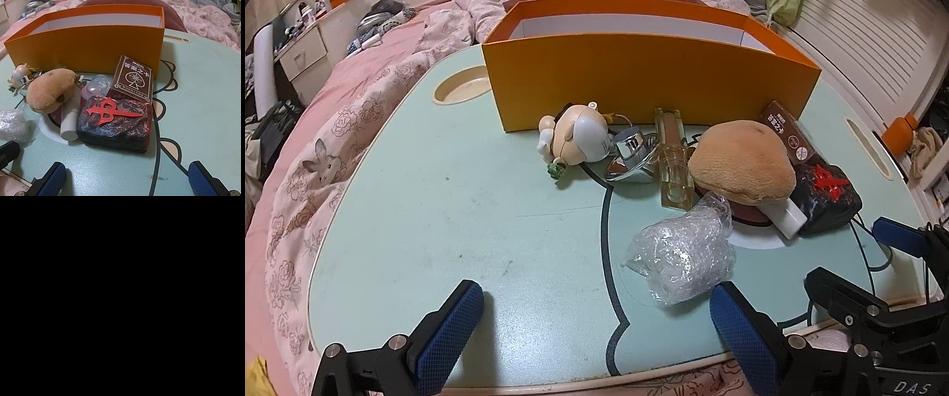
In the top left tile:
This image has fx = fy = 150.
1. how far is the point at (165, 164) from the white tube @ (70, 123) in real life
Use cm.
8.7
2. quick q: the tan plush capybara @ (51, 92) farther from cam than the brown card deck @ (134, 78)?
No
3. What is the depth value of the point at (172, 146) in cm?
11.8
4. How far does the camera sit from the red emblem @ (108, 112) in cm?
11.2
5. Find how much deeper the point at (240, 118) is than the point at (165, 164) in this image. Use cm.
2.7
